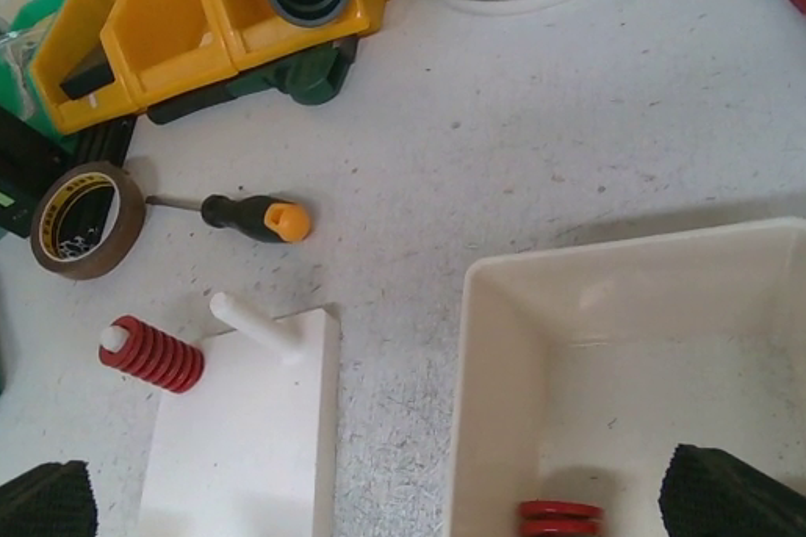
For the small screwdriver seen at (262, 216) and the tape roll seen at (57, 255), which is farther from the camera?
1. the tape roll
2. the small screwdriver
1
Teleop here, how wide is the small red spring seen at (151, 356) so I can set the jaws?
1. 11.2 centimeters
2. 2.7 centimeters
3. 5.5 centimeters
2
